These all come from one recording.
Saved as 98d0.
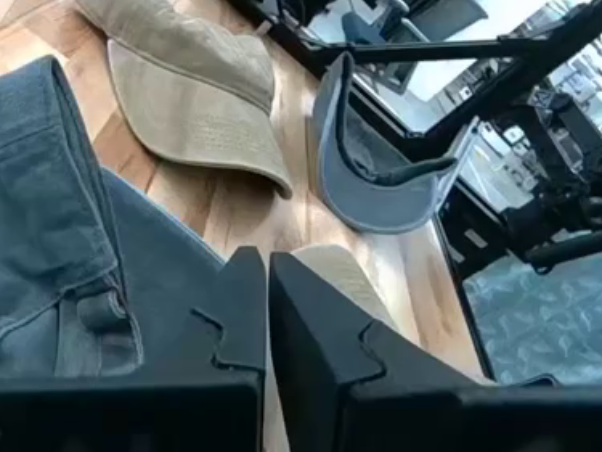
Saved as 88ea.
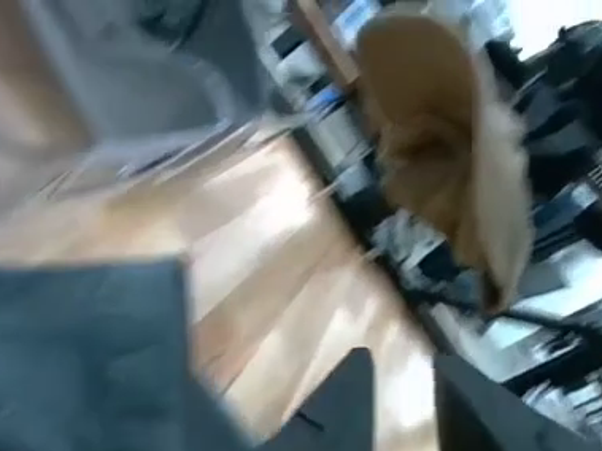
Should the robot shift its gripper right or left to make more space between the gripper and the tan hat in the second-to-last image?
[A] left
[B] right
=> [B] right
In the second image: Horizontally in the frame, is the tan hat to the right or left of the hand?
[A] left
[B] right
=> [B] right
